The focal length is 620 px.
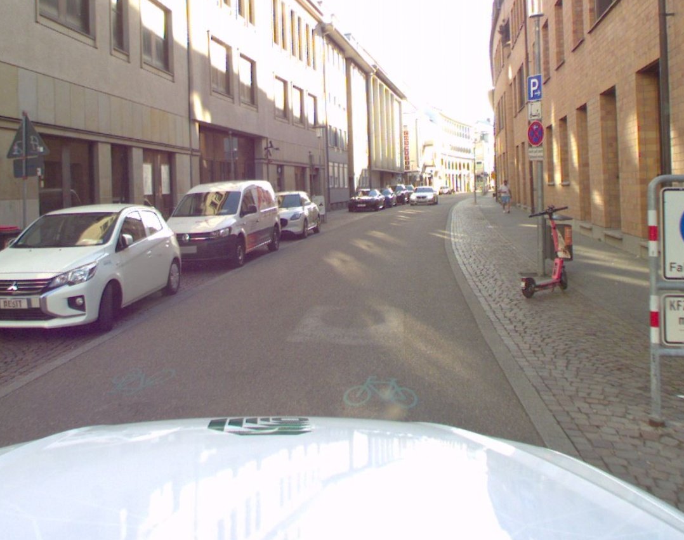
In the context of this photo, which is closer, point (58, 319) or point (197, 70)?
point (58, 319)

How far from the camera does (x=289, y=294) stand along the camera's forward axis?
29.4ft

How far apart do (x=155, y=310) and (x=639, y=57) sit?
10.0m

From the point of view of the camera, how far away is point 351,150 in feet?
157

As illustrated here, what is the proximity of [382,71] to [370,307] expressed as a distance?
172 feet

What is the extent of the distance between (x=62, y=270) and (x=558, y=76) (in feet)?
62.3

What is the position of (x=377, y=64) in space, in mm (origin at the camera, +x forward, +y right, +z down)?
(61573, 3277, -20626)

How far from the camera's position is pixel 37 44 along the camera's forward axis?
1069cm

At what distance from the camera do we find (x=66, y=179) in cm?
1225

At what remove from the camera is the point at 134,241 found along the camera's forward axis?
7.73 m

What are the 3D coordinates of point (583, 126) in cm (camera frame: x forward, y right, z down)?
(1821, 664, -408)

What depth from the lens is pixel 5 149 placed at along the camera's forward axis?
9.98 metres

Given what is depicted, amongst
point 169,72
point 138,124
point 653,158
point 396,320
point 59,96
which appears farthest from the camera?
point 169,72

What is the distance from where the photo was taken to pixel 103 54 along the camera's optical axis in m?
13.3

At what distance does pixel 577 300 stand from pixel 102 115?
10462mm

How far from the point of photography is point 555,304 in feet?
28.0

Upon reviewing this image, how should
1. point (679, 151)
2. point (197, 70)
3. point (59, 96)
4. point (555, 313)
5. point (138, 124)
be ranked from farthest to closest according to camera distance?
point (197, 70)
point (138, 124)
point (59, 96)
point (679, 151)
point (555, 313)

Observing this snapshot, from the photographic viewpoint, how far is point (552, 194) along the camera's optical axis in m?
23.9

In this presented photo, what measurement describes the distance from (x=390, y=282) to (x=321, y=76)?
3017cm

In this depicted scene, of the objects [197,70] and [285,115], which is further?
[285,115]

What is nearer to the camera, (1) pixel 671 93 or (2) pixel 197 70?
(1) pixel 671 93

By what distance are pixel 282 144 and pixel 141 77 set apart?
47.5 feet

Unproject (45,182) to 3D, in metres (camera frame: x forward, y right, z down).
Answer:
(11.59, -6.05, -1.71)
